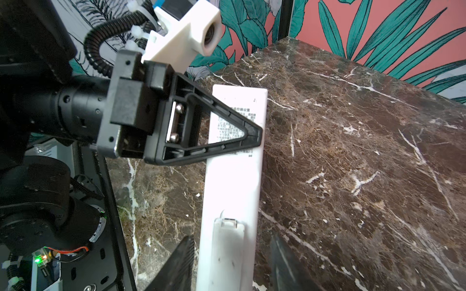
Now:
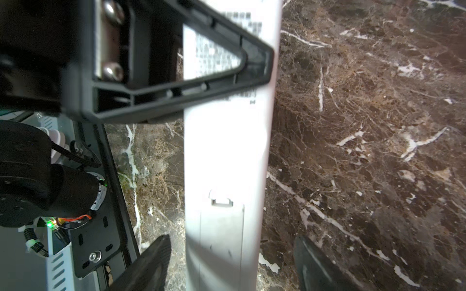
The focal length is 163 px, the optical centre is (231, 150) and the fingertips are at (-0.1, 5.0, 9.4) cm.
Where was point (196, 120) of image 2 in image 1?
[215, 166]
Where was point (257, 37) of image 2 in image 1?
[253, 121]
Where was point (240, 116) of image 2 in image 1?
[242, 164]
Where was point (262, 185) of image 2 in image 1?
[256, 212]
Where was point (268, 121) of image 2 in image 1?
[259, 168]
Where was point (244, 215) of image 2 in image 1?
[244, 234]
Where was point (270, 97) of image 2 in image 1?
[260, 153]
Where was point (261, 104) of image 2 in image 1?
[255, 157]
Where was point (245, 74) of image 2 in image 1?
[246, 141]
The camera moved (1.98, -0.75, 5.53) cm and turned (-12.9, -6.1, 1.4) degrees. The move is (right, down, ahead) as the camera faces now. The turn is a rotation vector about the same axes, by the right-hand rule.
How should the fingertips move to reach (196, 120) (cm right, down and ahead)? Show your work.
Match in image 1: (215, 166)
Lens distortion: small
With the camera's turn undone = (215, 166) rotated by (12.9, 6.1, -1.4) degrees = (232, 129)
Shift in x = 232 - 196 = 36 px
Pixels from centre = 232 - 231 = 1 px
Depth = (focal length * move right - pixels from centre * move ahead) / shift = (163 * 1.98 - 1 * 5.53) / 36 = (322.74 - 5.53) / 36 = 317.21 / 36 = 8.8 cm
Right of the camera = (x - centre x) * depth / focal length = (196 - 231) * 8.8 / 163 = -1.9 cm
Down from the camera = (y - centre y) * depth / focal length = (120 - 150) * 8.8 / 163 = -1.6 cm
Offset = (right, down, depth) - fingertips = (-1.9, -1.6, 8.8) - (-0.1, 5.0, 9.4) = (-1.8, -6.6, -0.6) cm
Between the fingers? no
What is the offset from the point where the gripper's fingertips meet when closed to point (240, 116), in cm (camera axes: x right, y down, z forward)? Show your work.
Match in image 1: (242, 164)
Lens distortion: small
With the camera's turn undone = (242, 164) rotated by (12.9, 6.1, -1.4) degrees = (260, 127)
Shift in x = 260 - 240 = 20 px
Pixels from centre = 260 - 231 = 29 px
Depth = (focal length * move right - pixels from centre * move ahead) / shift = (163 * 1.98 - 29 * 5.53) / 20 = (322.74 - 160.37) / 20 = 162.37 / 20 = 8.1 cm
Right of the camera = (x - centre x) * depth / focal length = (240 - 231) * 8.1 / 163 = 0.4 cm
Down from the camera = (y - centre y) * depth / focal length = (116 - 150) * 8.1 / 163 = -1.7 cm
Offset = (right, down, depth) - fingertips = (0.4, -1.7, 8.1) - (-0.1, 5.0, 9.4) = (0.5, -6.7, -1.3) cm
Between the fingers? no
